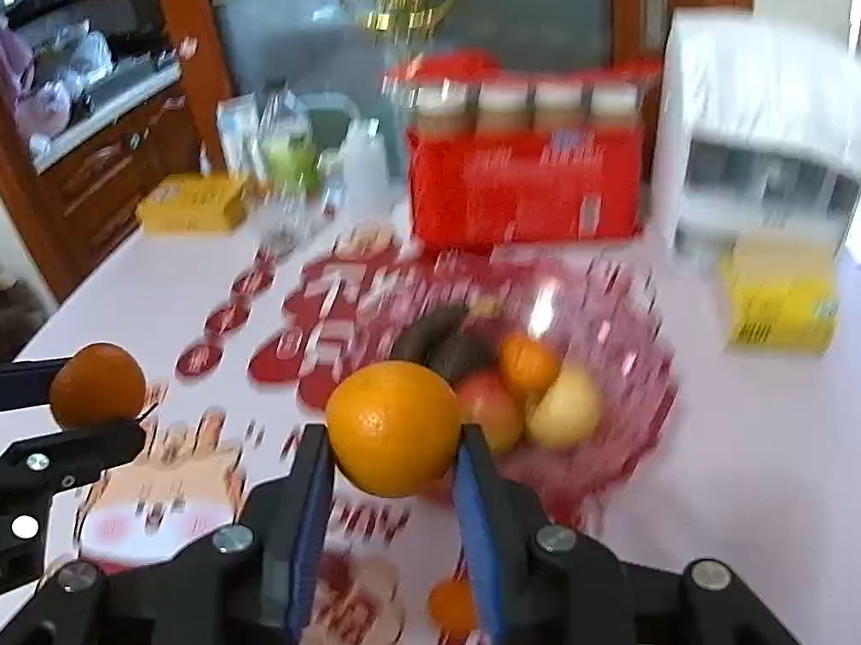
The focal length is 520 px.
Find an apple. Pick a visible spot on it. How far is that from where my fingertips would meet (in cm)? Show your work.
Where the fingertips would meet: pixel (395, 446), depth ≈ 12.9 cm
Apple: pixel (486, 402), depth ≈ 38.8 cm
Ahead = object depth − fingertip depth = 38.8 − 12.9 = 25.9 cm
Right of the fingertips ≈ 7.1 cm
Down from the fingertips ≈ 3.9 cm
Total distance = √(ahead² + right² + down²) = √(25.9² + 7.1² + 3.9²) = 27.1 cm
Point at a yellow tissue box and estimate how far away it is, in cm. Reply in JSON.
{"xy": [780, 287], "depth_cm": 42.9}
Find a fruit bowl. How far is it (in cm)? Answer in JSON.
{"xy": [595, 313], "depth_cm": 46.0}
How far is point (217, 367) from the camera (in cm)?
53.4
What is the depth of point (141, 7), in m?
1.96
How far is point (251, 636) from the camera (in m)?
0.07
